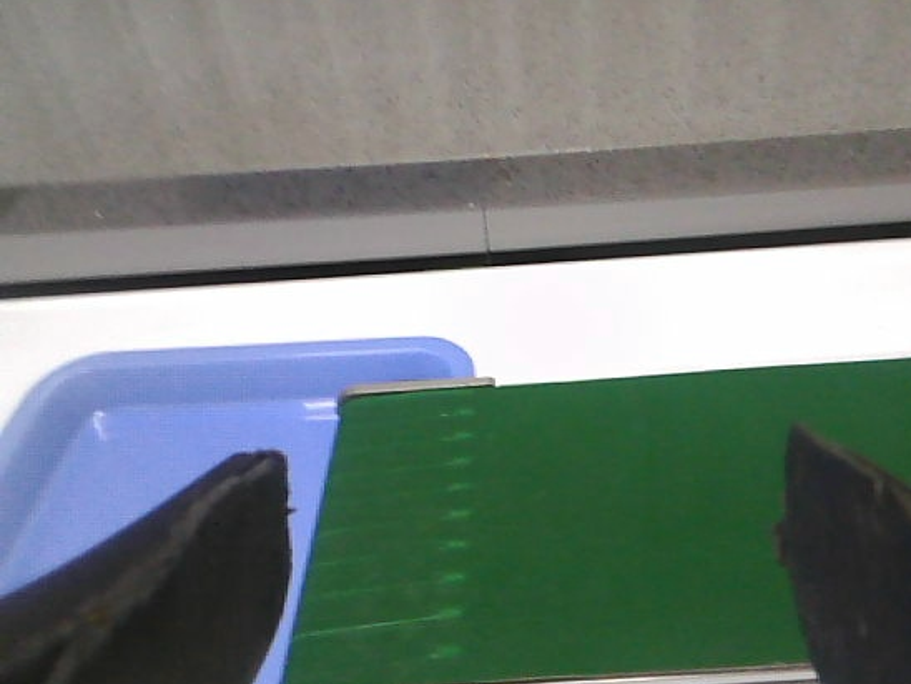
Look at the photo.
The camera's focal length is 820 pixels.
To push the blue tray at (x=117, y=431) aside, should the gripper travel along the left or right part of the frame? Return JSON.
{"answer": "left"}

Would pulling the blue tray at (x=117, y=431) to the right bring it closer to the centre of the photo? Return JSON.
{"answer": "yes"}

